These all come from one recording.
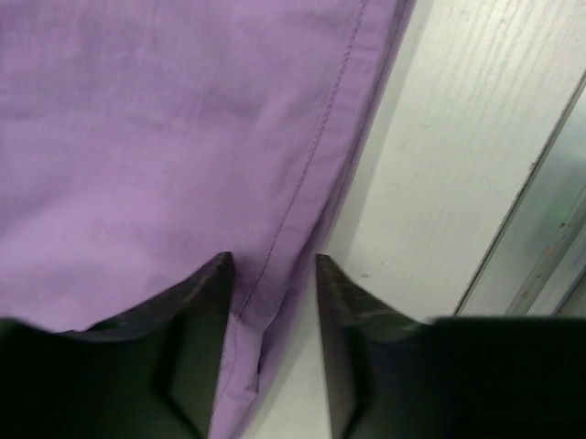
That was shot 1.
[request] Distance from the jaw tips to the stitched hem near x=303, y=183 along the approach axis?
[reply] Approx. 3.0 cm
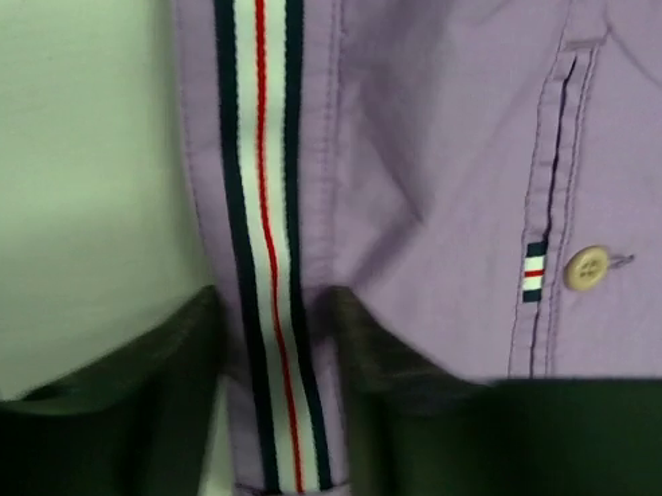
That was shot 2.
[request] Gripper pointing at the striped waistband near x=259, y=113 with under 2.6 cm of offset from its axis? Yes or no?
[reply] No
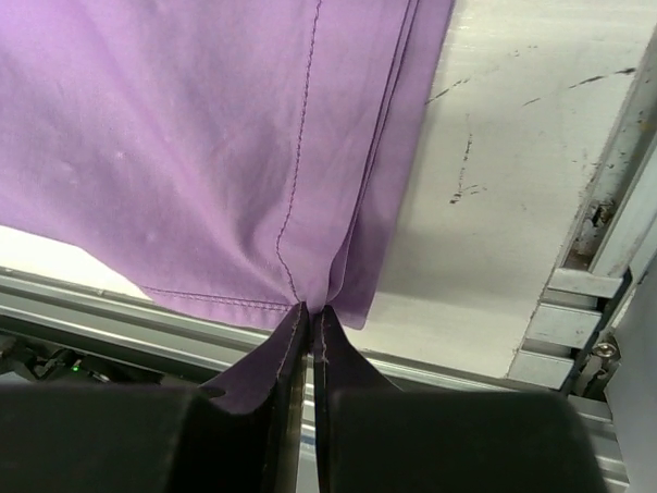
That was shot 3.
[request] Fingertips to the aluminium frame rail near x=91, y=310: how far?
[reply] Approx. 16.7 cm
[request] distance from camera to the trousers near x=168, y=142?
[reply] Approx. 14.1 cm
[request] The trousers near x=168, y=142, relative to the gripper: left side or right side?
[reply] Left
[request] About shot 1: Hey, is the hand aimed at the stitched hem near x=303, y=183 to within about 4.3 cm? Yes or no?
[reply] Yes
